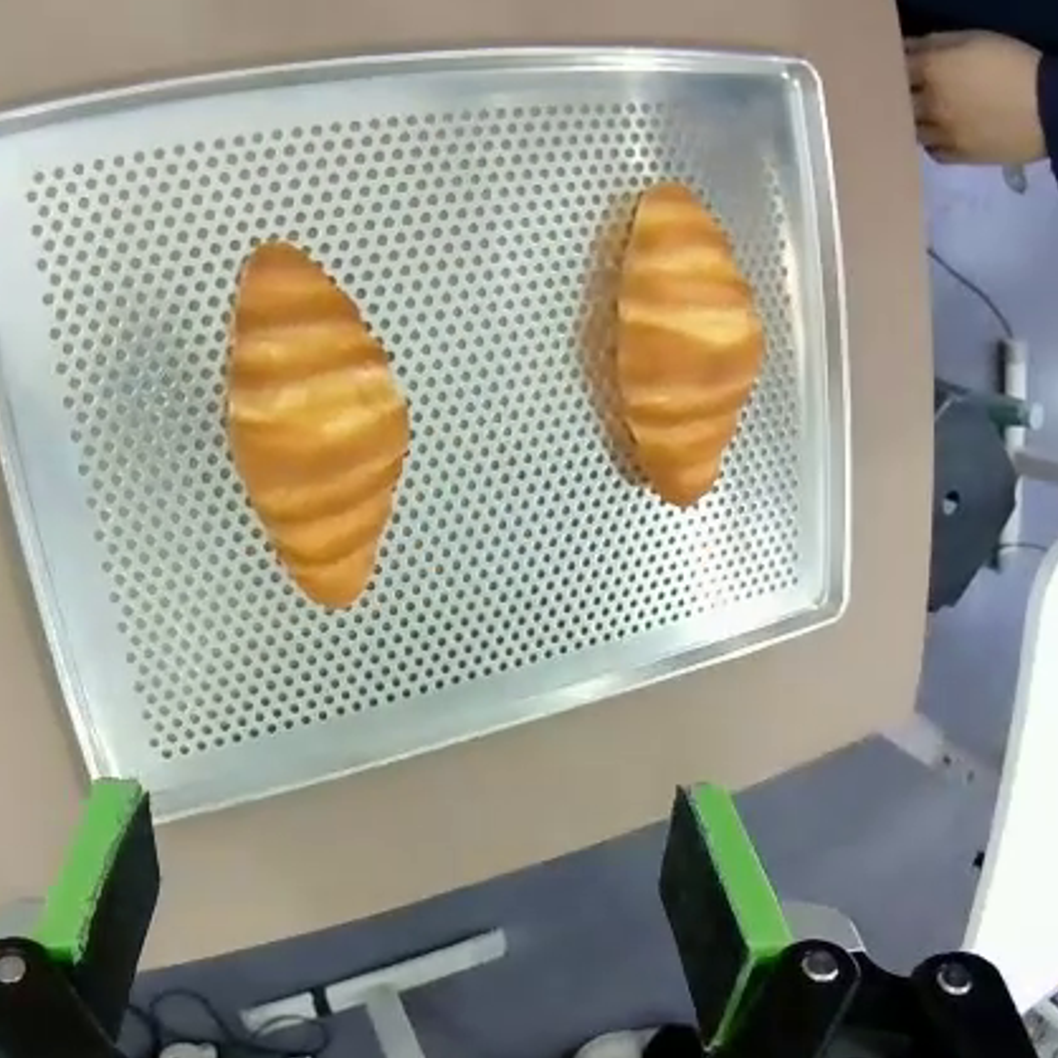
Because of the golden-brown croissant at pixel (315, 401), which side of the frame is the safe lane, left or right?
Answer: Right.
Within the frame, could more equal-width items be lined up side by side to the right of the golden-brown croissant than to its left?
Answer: Yes.
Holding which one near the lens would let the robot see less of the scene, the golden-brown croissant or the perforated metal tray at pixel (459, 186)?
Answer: The perforated metal tray.
